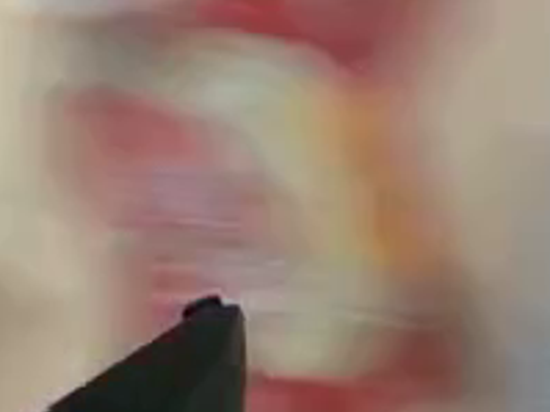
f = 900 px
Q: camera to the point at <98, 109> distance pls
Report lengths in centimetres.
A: Close to 33.7cm.
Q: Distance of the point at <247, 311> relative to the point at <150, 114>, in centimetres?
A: They're about 8.0cm apart.
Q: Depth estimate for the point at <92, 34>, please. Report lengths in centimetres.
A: Around 33.9cm.
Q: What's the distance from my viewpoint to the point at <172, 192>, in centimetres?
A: Roughly 32.3cm.
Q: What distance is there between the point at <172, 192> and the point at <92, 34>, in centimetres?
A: roughly 6.9cm
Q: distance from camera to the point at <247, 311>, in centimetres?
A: Its depth is about 31.4cm.
